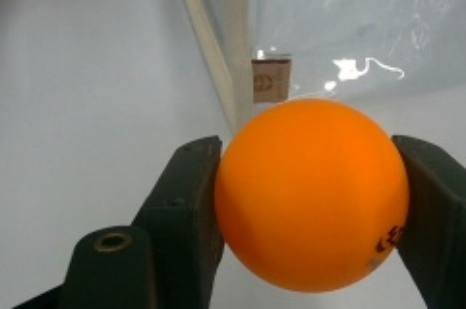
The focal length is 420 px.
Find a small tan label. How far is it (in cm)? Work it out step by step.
Location: (271, 80)
Endpoints: (254, 81), (289, 81)
Apparent size = 289 - 254 = 35 px
Actual size ≈ 1.6 cm
Depth = focal length · actual size / apparent size = 420 · 1.6 / 35 = 19.2 cm
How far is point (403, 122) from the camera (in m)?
0.228
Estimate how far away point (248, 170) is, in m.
0.088
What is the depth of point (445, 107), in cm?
22.8
